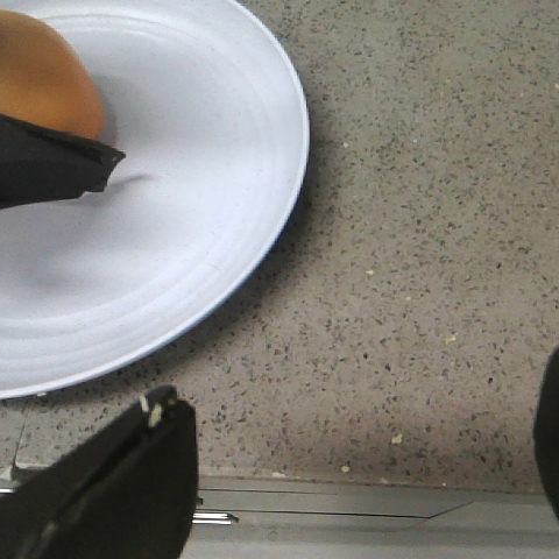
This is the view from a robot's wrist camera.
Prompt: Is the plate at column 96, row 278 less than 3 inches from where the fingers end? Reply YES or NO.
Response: NO

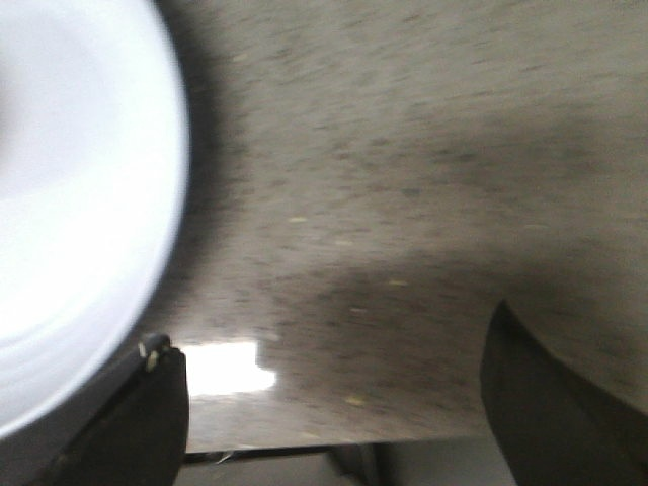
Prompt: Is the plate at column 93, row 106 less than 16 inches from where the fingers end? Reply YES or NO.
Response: YES

